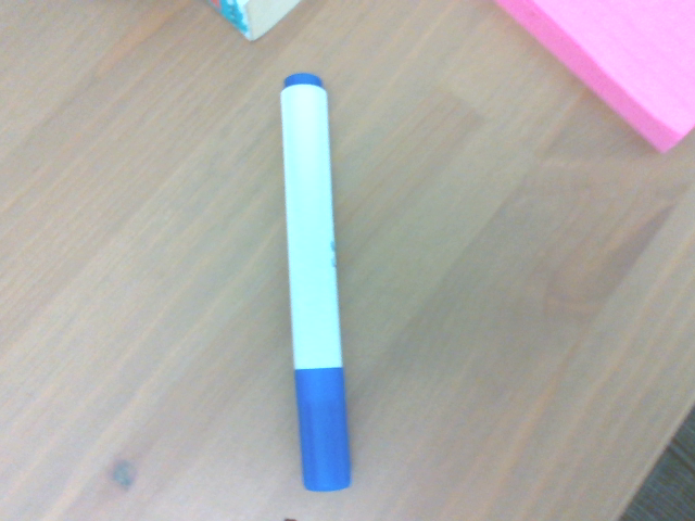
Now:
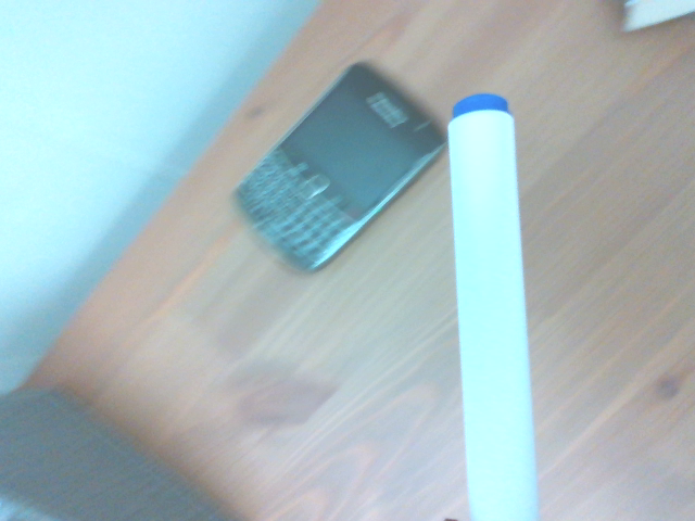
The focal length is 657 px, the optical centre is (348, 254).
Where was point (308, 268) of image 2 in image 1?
out of view
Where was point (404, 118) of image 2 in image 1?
out of view
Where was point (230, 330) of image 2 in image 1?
out of view
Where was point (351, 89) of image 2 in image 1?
out of view
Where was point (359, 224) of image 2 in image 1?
out of view
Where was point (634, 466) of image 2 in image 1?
out of view
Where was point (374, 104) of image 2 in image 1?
out of view
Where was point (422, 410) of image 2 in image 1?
out of view
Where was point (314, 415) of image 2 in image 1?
out of view
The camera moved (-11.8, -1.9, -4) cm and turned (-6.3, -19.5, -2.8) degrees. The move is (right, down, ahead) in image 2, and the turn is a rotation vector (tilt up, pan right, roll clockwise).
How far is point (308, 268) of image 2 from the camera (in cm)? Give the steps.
Match in image 1: out of view, so can't triangulate
Estimated depth ≈ 30.6 cm
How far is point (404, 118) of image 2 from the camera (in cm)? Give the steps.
Match in image 1: out of view, so can't triangulate
Estimated depth ≈ 29.2 cm
